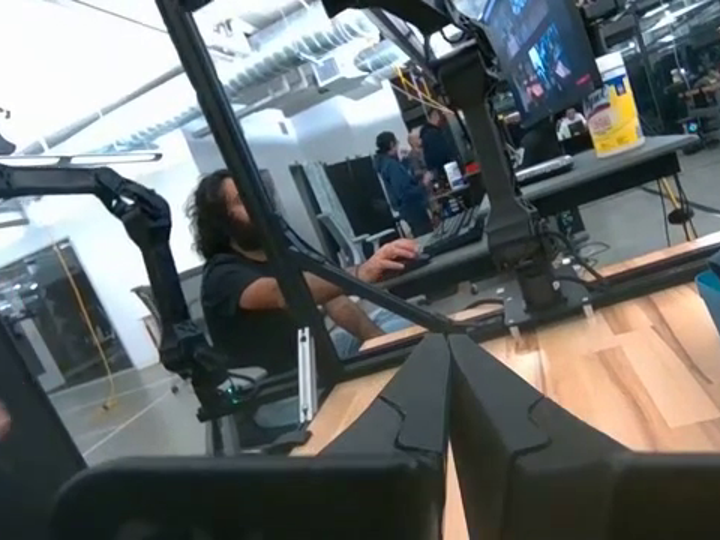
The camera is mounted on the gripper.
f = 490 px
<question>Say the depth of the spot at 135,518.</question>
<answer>4 cm</answer>
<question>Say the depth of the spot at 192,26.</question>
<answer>74 cm</answer>
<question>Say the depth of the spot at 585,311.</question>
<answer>65 cm</answer>
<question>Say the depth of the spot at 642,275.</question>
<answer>68 cm</answer>
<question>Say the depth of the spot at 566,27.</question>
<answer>90 cm</answer>
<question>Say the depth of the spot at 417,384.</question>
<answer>8 cm</answer>
